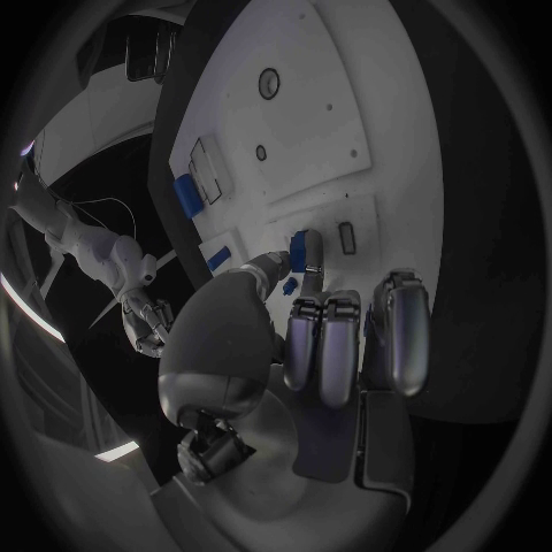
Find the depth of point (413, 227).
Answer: ~8.8 centimetres.
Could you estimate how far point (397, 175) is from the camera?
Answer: ~8.0 centimetres.
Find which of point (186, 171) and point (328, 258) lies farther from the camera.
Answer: Point (186, 171).
